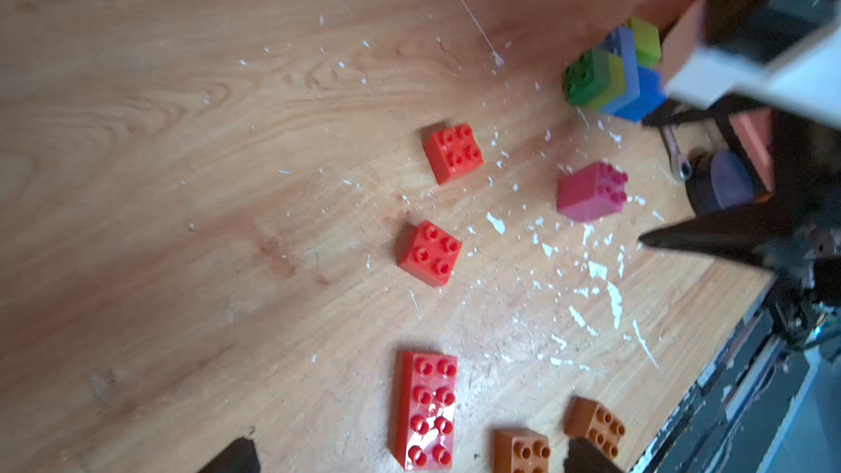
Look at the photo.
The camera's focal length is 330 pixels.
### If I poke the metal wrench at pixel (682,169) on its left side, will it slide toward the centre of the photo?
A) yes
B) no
B) no

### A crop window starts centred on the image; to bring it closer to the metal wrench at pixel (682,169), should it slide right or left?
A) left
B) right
B) right

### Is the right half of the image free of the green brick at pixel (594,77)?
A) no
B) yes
A) no

